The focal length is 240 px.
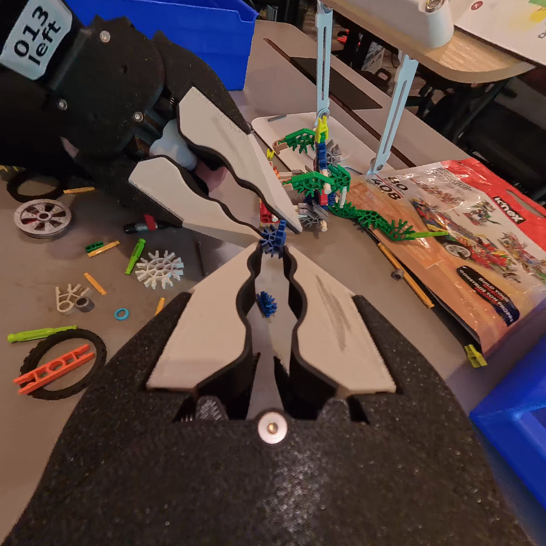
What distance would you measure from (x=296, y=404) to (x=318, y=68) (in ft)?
1.35

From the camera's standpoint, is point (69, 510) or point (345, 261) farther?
point (345, 261)

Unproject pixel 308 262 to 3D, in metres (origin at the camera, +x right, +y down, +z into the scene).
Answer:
(0.017, -0.005, 0.115)

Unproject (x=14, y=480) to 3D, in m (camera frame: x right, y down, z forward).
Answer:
(-0.138, 0.111, 0.132)

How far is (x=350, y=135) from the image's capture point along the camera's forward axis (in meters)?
0.41

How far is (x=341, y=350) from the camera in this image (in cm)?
7.3

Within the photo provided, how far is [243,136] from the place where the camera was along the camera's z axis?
140mm

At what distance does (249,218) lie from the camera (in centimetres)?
27.2

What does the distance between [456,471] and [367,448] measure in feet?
0.06

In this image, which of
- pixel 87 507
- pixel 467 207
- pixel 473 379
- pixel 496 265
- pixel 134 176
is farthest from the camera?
pixel 467 207

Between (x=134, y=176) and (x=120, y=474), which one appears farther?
(x=134, y=176)

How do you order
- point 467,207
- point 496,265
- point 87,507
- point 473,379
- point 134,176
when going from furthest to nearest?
point 467,207
point 496,265
point 473,379
point 134,176
point 87,507

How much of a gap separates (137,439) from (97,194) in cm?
27.6

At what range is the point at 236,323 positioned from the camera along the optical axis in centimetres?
8.2

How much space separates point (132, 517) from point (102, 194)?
0.949ft

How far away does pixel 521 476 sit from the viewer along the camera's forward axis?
0.16m

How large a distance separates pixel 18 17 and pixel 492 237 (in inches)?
17.90

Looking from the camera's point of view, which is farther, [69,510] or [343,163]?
[343,163]

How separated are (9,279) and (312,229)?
27.1cm

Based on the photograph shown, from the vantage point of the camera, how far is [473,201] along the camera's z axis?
357mm

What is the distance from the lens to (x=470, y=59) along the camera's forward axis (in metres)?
0.17

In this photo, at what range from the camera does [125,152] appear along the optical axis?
147 millimetres

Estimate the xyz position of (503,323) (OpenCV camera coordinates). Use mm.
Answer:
(222, 48, 232)
